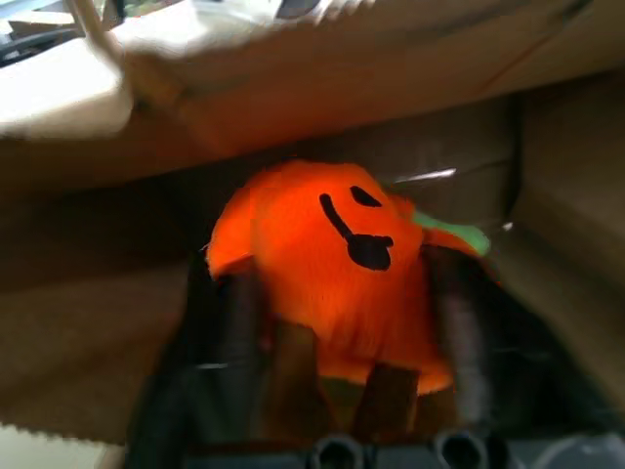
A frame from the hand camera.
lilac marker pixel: not in the image
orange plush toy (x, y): column 332, row 270
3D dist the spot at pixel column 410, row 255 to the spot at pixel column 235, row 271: 4.5 cm
